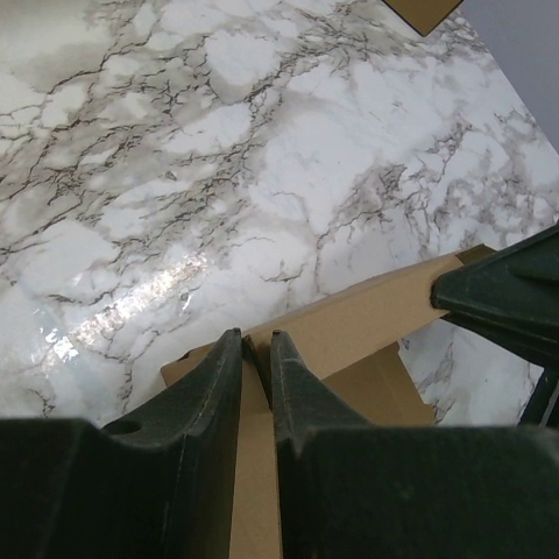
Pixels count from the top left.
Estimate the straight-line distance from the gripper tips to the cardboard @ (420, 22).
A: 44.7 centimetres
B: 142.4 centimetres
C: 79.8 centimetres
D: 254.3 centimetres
A: 44.7 centimetres
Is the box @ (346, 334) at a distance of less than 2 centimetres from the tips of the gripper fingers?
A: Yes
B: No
B: No
